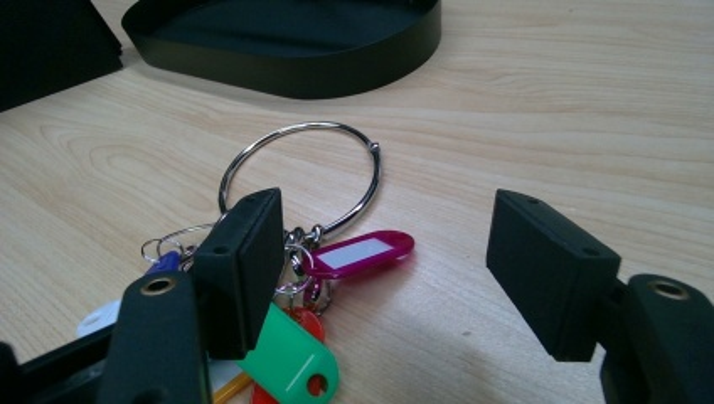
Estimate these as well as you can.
Could you estimate how far pixel (287,96) is from the camera?
Options: 0.449m | 0.132m | 0.828m | 0.244m
0.244m
Is pixel (450,194) nearer to the camera than the magenta tag at (362,253), or the other way round?
Options: the magenta tag at (362,253) | pixel (450,194)
the magenta tag at (362,253)
If you stretched a string from pixel (659,251) straight to the magenta tag at (362,253), how long would it be?
Options: 0.384m | 0.166m | 0.252m | 0.109m
0.109m
Which lies at a shorter distance from the camera: the tray wall at (295,79) or pixel (76,366)?
Options: pixel (76,366) | the tray wall at (295,79)
pixel (76,366)
Give the 3D distance separating the tray wall at (295,79) and pixel (76,366).
Options: 0.426m | 0.198m | 0.917m
0.198m
What is the direct line distance between pixel (287,96) and pixel (327,101)?
Options: 0.031m | 0.018m
0.031m
Of pixel (251,145) and pixel (659,251), which lies nearer to the camera?
Options: pixel (659,251) | pixel (251,145)
pixel (659,251)
